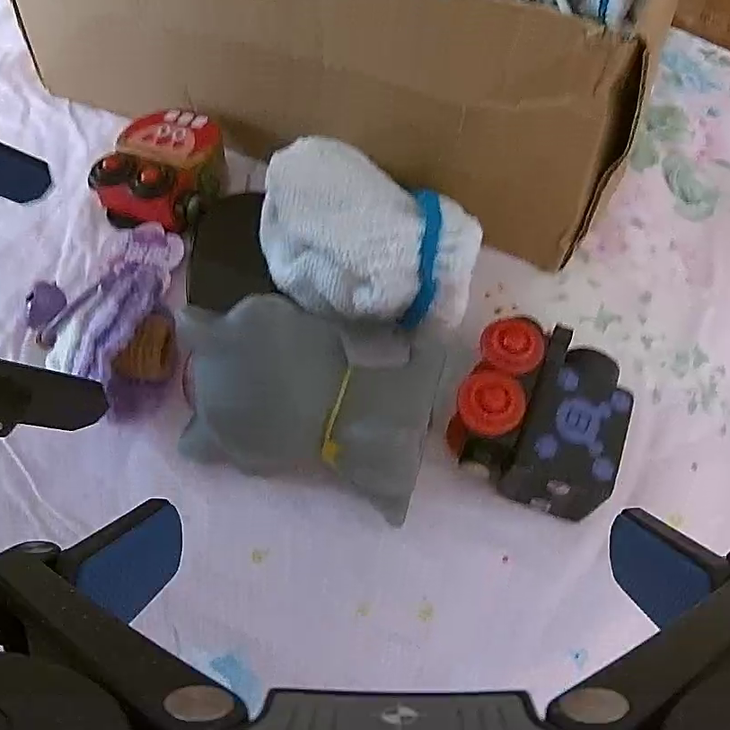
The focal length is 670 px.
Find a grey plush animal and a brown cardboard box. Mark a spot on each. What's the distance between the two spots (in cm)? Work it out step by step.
Grey plush animal: at (268, 373), depth ≈ 17.7 cm
Brown cardboard box: at (149, 1), depth ≈ 21.7 cm
Offset in the image plane ≈ 15.2 cm
Depth offset = 21.7 − 17.7 = 4.0 cm
Total distance = √(offset in the image plane² + depth offset²) = √(15.2² + 4.0²) = 15.7 cm
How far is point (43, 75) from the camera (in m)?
0.294
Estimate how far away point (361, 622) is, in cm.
17.7
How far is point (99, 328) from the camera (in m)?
0.186
